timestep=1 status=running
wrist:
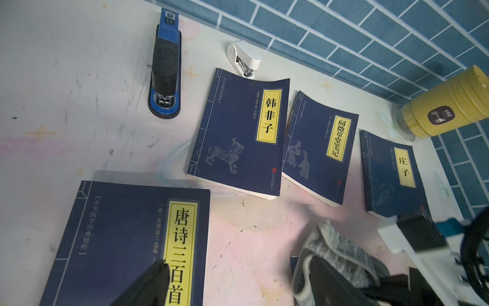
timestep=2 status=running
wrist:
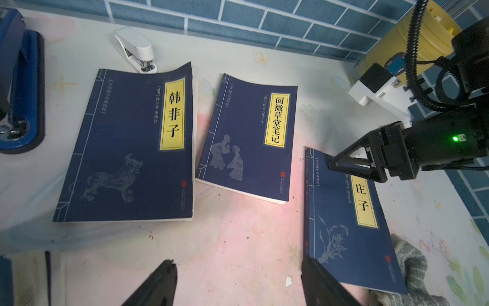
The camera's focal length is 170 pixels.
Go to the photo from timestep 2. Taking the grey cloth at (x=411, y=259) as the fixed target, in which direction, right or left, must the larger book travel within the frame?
Right.
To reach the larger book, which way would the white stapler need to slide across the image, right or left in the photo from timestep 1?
Left.
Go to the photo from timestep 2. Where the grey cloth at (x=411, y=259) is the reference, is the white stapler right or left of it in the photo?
Left.
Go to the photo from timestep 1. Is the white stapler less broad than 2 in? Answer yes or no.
Yes.
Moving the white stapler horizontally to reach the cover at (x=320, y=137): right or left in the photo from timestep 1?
Right.
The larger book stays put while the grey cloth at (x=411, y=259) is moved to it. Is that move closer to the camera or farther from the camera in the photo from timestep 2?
Closer.
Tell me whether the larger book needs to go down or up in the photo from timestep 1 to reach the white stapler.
Up.
